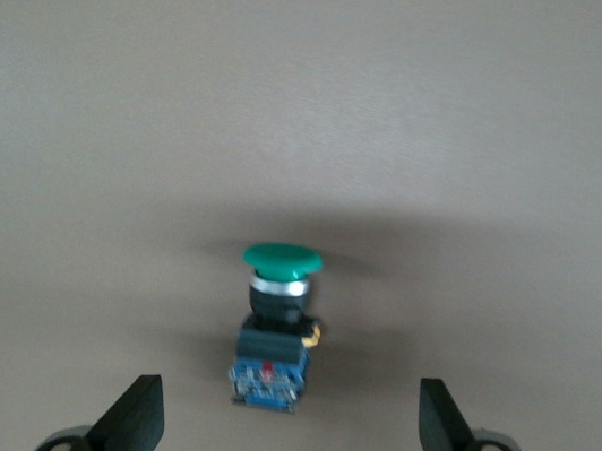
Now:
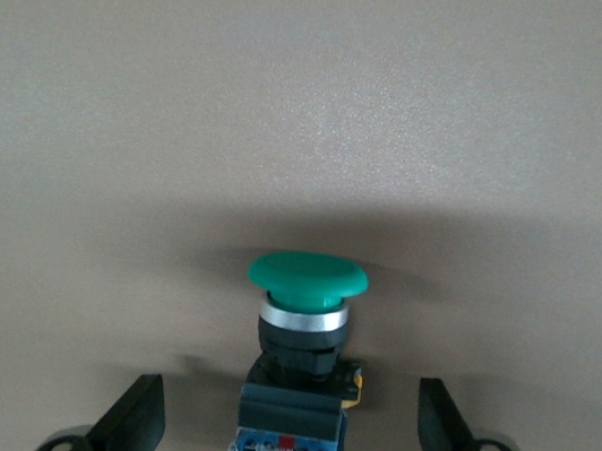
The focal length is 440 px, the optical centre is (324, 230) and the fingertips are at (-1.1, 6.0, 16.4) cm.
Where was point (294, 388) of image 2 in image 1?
[272, 331]
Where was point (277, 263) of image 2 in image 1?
[263, 250]
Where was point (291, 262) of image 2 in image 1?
[271, 249]
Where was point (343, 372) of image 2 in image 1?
[305, 323]
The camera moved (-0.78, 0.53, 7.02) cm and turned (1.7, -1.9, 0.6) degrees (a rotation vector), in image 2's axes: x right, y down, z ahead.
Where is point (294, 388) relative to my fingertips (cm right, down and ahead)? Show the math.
Match in image 1: (272, 331)
Lens distortion: small
Without the rotation = (272, 331) rotated by (-1.7, 1.9, -0.6) degrees = (288, 345)
Disparity in y = 345 − 388 = -43 px
Pixels from centre = 345 − 230 = 115 px
Depth = (focal length × move down − pixels from centre × move ahead) ÷ disparity = (440 × 0.53 − 115 × 7.02) ÷ (-43) = (233.2 − 807.3) ÷ (-43) = -574.1 ÷ (-43) = 13.4 cm
Right of the camera = (x − centre x) × depth ÷ focal length = (294 − 324) × 13.4 ÷ 440 = -0.9 cm
Down from the camera = (y − centre y) × depth ÷ focal length = (388 − 230) × 13.4 ÷ 440 = 4.8 cm
Offset = (right, down, depth) − fingertips = (-0.9, 4.8, 13.4) − (-1.1, 6.0, 16.4) = (0.2, -1.2, -3.0) cm
Between the fingers? maybe
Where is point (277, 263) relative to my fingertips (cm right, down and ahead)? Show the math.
Match in image 1: (263, 250)
Lens distortion: small
Without the rotation = (263, 250) rotated by (-1.7, 1.9, -0.6) degrees = (278, 264)
Disparity in x = 278 − 277 = 1 px, too small to triangulate
Estimated depth ≈ 14.6 cm
Right of the camera = (x − centre x) × depth ÷ focal length = (277 − 324) × 14.6 ÷ 440 = -1.6 cm
Down from the camera = (y − centre y) × depth ÷ focal length = (263 − 230) × 14.6 ÷ 440 = 1.1 cm
Offset = (right, down, depth) − fingertips = (-1.6, 1.1, 14.6) − (-1.1, 6.0, 16.4) = (-0.5, -4.9, -1.8) cm
Between the fingers? no
